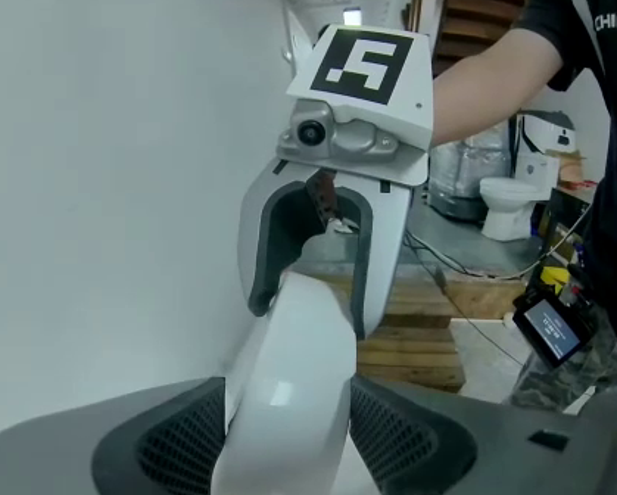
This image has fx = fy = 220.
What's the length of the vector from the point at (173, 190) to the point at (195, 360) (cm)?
around 54.7 centimeters
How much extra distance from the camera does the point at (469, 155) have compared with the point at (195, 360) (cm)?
around 110.2 centimeters
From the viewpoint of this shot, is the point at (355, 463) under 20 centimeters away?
no
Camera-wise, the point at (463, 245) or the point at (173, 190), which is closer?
the point at (173, 190)
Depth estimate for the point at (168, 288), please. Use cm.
around 54.8 centimeters
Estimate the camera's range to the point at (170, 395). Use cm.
around 6.0 centimeters
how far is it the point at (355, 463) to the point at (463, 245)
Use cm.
around 168.1 centimeters
